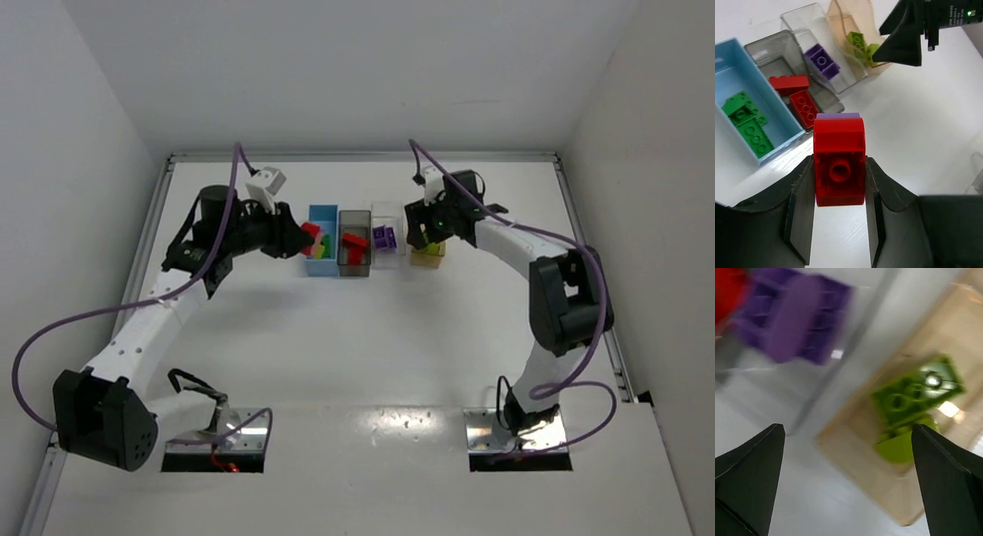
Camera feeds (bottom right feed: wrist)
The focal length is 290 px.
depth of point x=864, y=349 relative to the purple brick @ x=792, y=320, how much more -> 0.051 meters.
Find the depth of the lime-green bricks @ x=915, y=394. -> 0.210 meters.
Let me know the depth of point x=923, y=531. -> 0.246 meters.
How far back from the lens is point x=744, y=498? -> 0.096 meters.
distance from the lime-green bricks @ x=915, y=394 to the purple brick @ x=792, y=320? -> 0.100 meters.
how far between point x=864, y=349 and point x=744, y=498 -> 0.166 meters.
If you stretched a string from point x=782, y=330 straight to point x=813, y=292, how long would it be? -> 0.033 meters.
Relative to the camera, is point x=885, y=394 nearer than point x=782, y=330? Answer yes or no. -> No.
